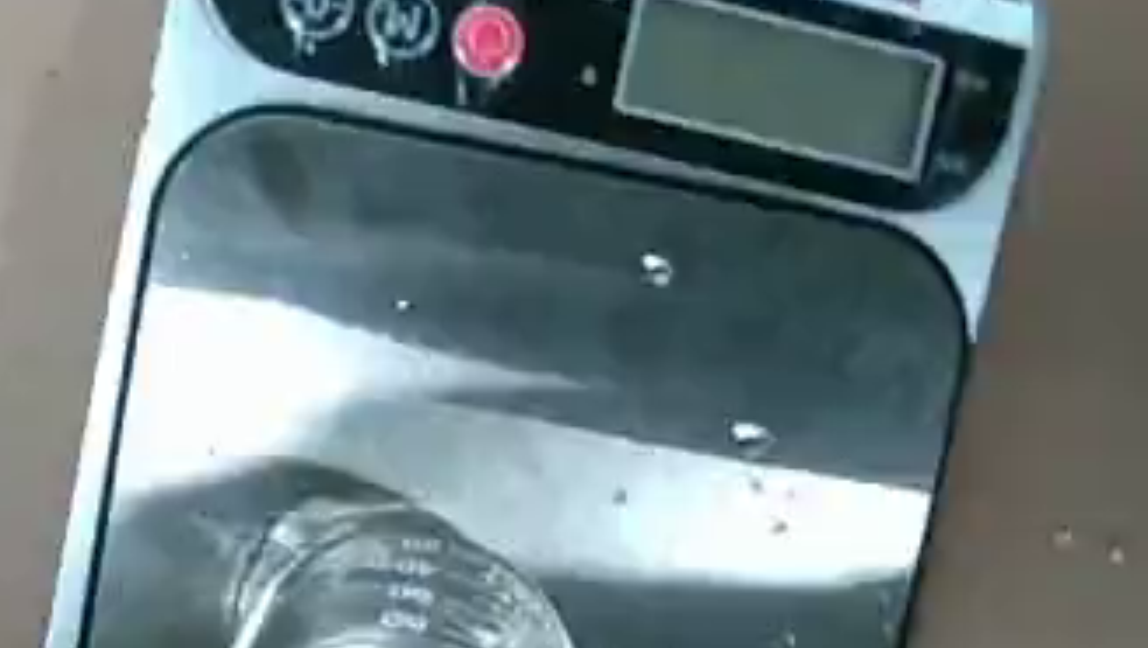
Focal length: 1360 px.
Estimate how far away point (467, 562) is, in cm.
22.4
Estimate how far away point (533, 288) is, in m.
0.235
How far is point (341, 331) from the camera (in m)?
0.234
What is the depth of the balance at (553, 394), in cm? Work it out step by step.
Actual size ≈ 15.0 cm
Edge pixels: (109, 298), (936, 478)
Size in the image = sqrt((936 - 109)^2 + (478 - 298)^2) = 846 px
Depth = focal length * actual size / size in the image = 1360 * 15.0 / 846 = 24.1 cm
